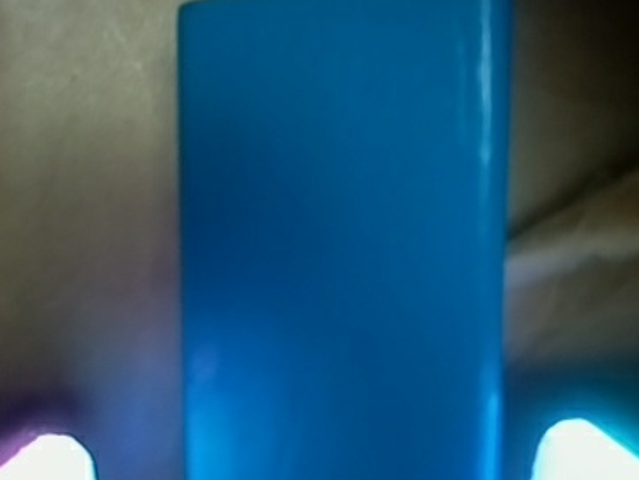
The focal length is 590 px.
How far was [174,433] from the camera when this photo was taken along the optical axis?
0.07m

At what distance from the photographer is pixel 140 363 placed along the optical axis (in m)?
0.07

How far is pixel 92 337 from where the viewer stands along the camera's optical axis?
65mm

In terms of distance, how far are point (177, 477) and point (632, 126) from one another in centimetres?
7.4

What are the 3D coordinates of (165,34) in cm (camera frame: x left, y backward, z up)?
(1.7, -6.2, 2.2)

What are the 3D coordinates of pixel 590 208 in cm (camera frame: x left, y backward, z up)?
(-3.5, -7.7, 0.4)

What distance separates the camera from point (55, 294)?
6.3 centimetres

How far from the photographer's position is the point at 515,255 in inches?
2.94

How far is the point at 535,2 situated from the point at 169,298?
5.7 centimetres

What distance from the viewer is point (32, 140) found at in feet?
0.20

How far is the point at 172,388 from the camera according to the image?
68 millimetres

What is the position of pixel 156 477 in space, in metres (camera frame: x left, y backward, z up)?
(0.019, -0.069, -0.029)

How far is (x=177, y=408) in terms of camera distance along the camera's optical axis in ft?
0.23

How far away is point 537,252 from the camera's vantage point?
0.247 feet
